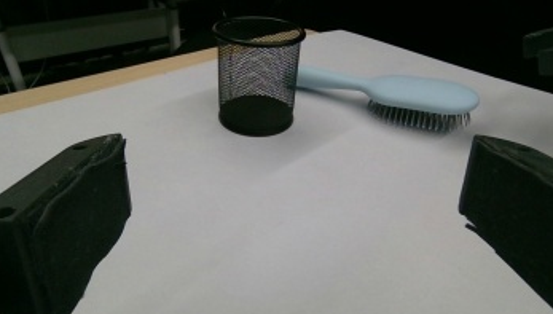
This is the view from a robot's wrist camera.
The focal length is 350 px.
What's the camera-distance offset of the point at (149, 153) beyond the point at (423, 266) (centimetres)?
Answer:
8.3
What's the camera-distance offset of the point at (273, 101) beyond the point at (396, 215) (centimetres)?
Answer:
6.1
What's the camera-distance offset of the point at (282, 93) beyond the point at (510, 211) (centimetres)?
Answer:
26.0
Quick check: how far is the point at (423, 266) from the point at (282, 93) (centimetres)?
Answer:
19.5
